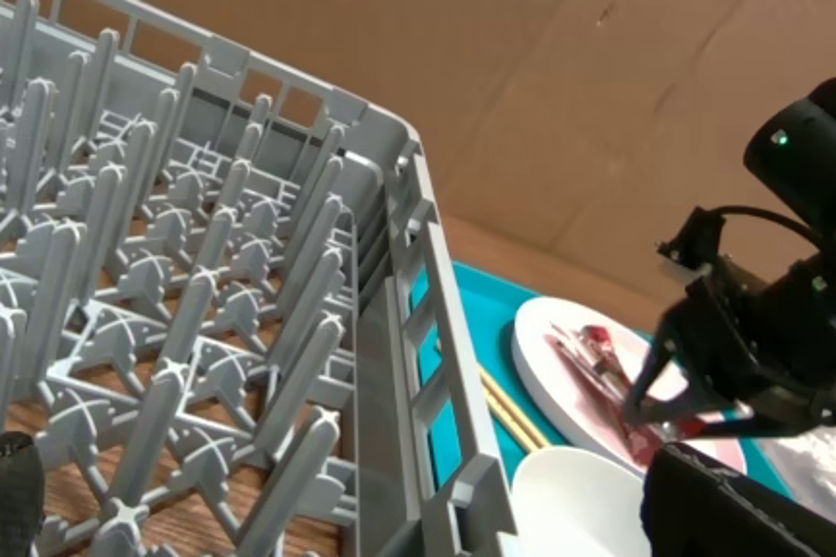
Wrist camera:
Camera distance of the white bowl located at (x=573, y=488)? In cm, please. approx. 32.6 cm
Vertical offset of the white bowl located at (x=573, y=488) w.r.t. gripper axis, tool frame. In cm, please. 18.5 cm down
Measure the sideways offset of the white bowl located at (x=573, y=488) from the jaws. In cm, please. 11.8 cm to the right
